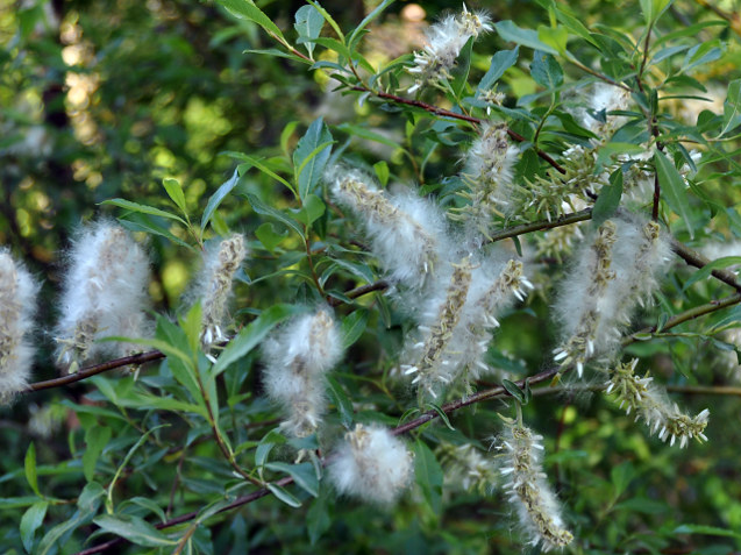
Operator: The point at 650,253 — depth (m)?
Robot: 0.388 m
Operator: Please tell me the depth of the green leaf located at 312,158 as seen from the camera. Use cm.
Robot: 40.8 cm
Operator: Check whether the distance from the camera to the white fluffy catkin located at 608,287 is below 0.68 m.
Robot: yep
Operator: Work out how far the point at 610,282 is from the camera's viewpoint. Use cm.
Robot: 38.5 cm
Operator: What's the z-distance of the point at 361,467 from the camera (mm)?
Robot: 386 mm
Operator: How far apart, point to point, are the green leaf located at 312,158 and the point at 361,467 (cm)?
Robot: 10.9 cm
